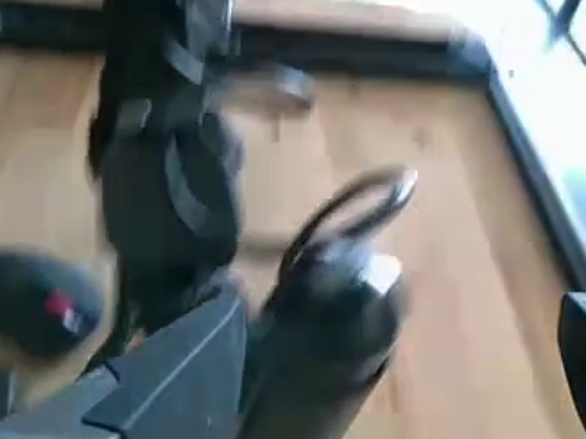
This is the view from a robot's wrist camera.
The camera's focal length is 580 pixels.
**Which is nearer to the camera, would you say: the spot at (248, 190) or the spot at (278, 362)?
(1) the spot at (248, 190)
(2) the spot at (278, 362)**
(2)

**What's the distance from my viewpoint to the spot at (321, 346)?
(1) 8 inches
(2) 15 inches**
(1)

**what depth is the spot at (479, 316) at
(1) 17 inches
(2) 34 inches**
(1)

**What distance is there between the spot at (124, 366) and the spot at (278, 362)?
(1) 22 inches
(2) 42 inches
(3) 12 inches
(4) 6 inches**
(4)

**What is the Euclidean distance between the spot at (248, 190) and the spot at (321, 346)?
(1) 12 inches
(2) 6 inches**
(1)

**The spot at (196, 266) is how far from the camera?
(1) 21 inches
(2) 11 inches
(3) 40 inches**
(2)

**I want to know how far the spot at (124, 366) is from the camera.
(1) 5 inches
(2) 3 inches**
(2)

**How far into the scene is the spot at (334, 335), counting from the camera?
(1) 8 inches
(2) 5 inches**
(1)

